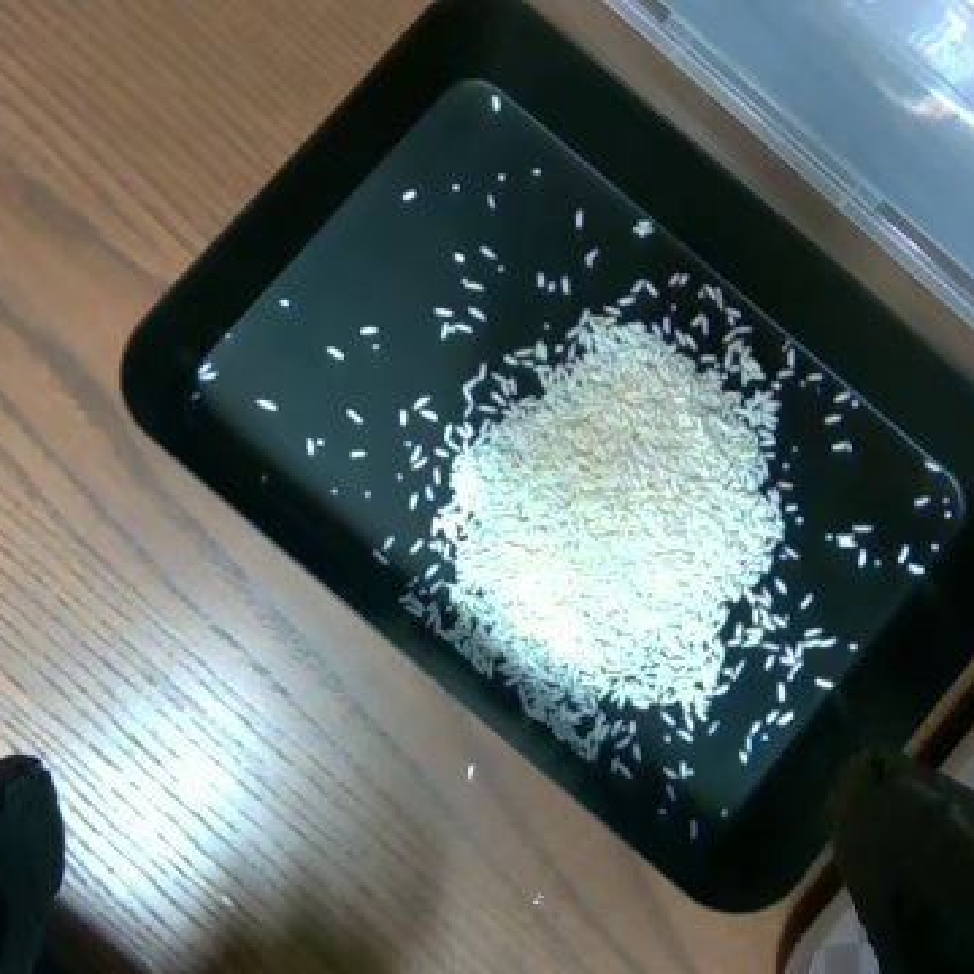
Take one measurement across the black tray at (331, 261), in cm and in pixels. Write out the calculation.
Real size ≈ 28.0 cm
Opposite edges: (281, 171), (923, 716)
Apparent size = sqrt((923 - 281)^2 + (716 - 171)^2) = 842 px
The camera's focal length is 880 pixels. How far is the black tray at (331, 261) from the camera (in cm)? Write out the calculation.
Depth = focal length * real size / apparent size = 880 * 28.0 / 842 = 29.3 cm
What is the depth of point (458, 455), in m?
0.312
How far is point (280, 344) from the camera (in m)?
0.313
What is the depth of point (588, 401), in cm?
31.6
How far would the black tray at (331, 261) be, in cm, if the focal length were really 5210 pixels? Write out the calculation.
Depth = focal length * real size / apparent size = 5210 * 28.0 / 842 = 173.3 cm
